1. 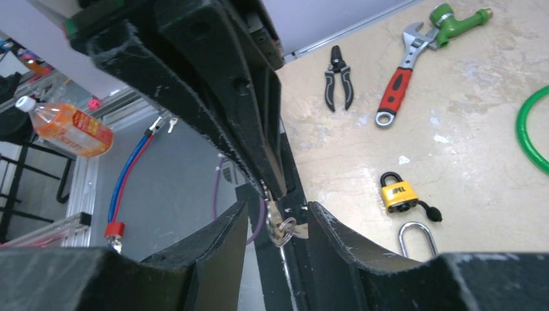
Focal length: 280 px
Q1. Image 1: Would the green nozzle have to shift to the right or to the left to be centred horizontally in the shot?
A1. Left.

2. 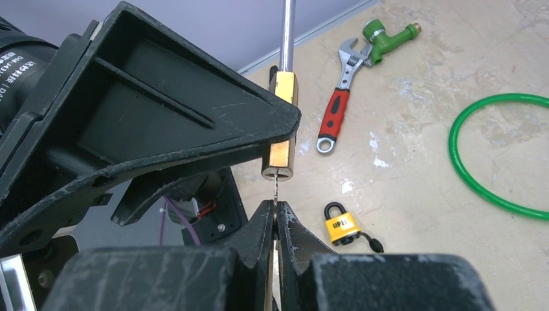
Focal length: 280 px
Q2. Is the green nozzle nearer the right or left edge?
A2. Right.

